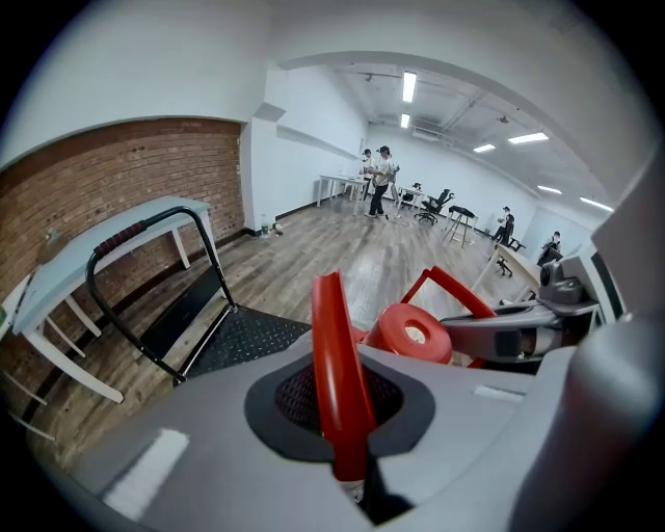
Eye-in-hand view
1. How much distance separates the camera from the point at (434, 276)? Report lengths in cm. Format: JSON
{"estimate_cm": 14.4}
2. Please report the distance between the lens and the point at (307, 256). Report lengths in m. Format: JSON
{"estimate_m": 1.734}
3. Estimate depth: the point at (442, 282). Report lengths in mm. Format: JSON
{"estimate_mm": 140}
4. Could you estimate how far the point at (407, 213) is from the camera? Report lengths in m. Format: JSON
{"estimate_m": 4.472}
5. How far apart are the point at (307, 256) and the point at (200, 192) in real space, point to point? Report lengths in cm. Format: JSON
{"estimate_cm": 130.3}
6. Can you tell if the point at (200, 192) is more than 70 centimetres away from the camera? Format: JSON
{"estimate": true}
